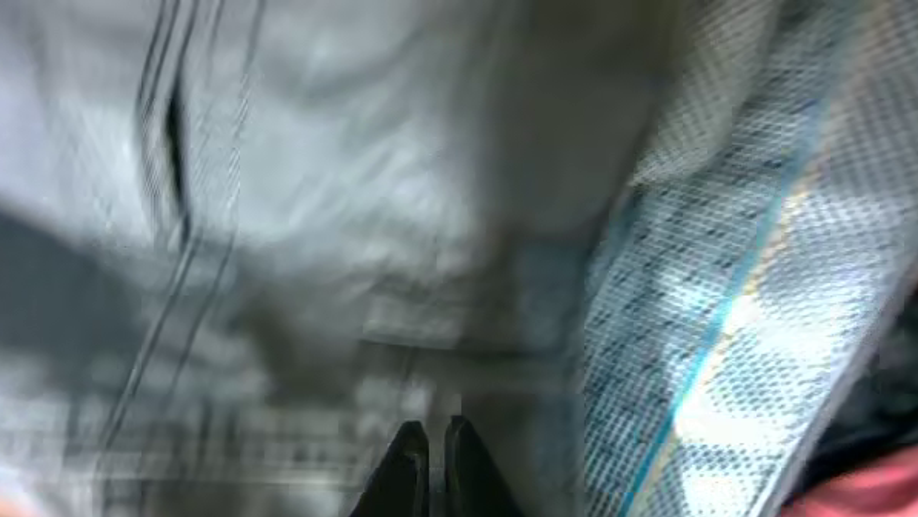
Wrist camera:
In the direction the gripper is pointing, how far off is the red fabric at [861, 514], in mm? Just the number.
44
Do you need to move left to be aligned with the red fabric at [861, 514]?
No
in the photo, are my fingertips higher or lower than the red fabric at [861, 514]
Higher
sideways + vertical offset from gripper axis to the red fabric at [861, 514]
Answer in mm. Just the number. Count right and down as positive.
[140, 67]
